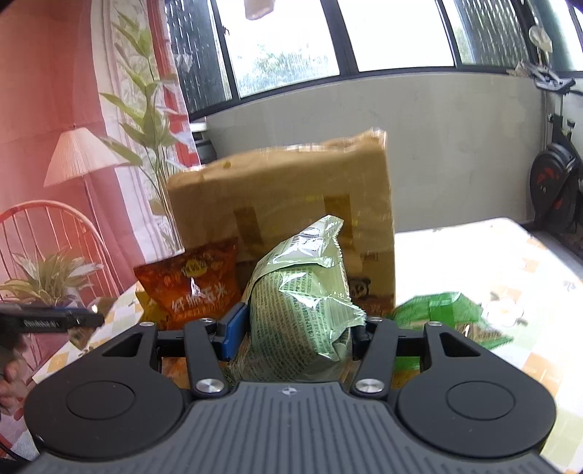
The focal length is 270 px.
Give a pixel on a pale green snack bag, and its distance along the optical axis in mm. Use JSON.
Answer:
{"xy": [300, 310], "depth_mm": 104}

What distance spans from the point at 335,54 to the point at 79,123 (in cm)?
145.3

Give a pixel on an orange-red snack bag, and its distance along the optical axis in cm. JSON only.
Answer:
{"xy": [192, 287], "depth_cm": 29.1}

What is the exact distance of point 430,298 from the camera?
0.233 m

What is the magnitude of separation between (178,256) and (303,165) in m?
0.180

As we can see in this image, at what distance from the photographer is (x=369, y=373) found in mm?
62

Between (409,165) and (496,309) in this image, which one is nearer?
(496,309)

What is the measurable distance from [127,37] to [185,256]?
0.818 metres

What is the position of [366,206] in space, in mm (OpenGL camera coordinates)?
(82, 39, -280)

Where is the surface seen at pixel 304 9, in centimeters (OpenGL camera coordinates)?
(9.6, 146.9, -123.6)

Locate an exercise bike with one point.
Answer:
[557, 182]

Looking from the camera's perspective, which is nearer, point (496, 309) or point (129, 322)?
point (496, 309)

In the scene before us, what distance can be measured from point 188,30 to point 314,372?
2177 mm

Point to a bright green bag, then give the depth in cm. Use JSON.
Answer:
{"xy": [441, 313], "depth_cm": 21.0}

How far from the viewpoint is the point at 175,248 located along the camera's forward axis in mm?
814

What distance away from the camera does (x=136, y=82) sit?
63.7 cm

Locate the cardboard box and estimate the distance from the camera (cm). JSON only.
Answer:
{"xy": [291, 204], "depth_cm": 30.1}

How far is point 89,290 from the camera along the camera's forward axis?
0.512 m

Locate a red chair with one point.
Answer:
(47,233)

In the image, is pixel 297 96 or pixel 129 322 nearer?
pixel 129 322

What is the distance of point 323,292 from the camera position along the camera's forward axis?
4.58 inches

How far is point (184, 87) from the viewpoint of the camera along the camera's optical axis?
160.9 centimetres

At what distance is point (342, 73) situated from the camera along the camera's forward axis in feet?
4.564
